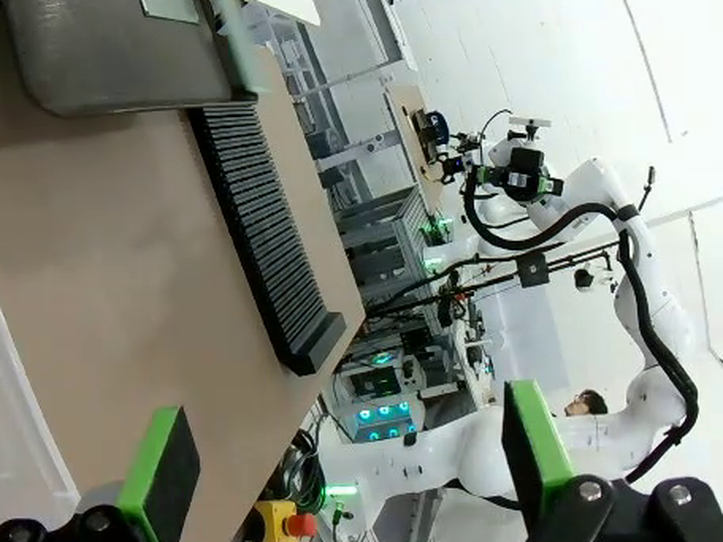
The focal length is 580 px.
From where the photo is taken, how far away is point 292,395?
80.6 centimetres

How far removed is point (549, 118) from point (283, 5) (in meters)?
3.349

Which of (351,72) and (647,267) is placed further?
(351,72)

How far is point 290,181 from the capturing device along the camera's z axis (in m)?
1.009

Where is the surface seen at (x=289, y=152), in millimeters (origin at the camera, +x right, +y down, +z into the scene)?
(-132, -218, 1040)

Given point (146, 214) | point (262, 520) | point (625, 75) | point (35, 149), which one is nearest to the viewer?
point (35, 149)

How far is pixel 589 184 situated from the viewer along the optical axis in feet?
3.241

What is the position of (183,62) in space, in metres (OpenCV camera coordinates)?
(-0.196, -0.230, 0.584)

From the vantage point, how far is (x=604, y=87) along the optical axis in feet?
13.001

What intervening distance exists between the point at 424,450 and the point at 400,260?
1769mm

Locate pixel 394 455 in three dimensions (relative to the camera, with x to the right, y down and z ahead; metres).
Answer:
(0.063, 0.343, 1.031)

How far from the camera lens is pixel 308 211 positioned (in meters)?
1.048

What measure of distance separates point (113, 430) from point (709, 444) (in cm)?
409.6

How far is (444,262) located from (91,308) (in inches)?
91.16

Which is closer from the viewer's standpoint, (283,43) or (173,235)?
(173,235)

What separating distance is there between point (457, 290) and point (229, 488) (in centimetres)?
222.0

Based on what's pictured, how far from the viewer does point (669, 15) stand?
3.648 meters

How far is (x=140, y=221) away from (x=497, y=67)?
4.027 meters

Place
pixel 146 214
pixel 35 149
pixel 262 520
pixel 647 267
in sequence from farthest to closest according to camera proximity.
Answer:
pixel 647 267
pixel 262 520
pixel 146 214
pixel 35 149

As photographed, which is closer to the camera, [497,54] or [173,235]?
[173,235]

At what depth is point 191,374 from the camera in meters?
0.596

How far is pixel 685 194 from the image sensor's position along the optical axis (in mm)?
4068

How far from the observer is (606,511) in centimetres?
9.7
